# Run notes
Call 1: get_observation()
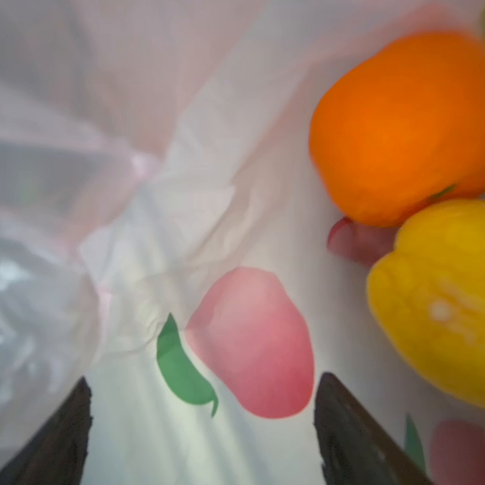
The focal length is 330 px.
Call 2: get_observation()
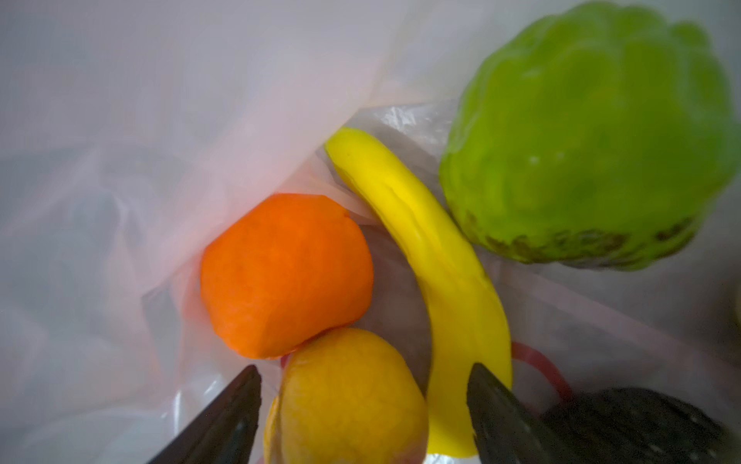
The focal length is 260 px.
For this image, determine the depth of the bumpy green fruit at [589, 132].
6.3 centimeters
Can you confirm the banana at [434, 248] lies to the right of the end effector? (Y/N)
Y
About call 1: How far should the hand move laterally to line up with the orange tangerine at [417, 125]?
right 7.0 centimeters
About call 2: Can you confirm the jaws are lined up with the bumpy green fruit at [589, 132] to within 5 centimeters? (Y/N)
N
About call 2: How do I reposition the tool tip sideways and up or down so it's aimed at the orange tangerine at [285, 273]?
left 2.8 centimeters and up 3.2 centimeters
